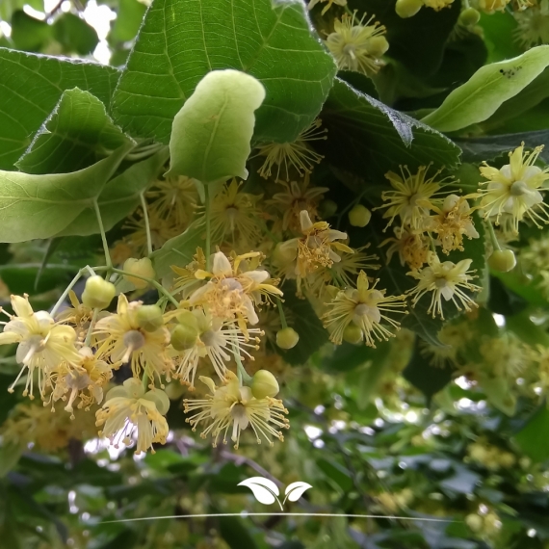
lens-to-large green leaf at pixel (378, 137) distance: 147 mm
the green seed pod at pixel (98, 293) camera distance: 124 mm
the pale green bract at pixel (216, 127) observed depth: 124 mm
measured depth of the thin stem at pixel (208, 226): 134 mm
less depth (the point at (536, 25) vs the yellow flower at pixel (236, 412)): the yellow flower at pixel (236, 412)
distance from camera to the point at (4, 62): 143 mm
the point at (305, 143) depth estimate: 156 mm
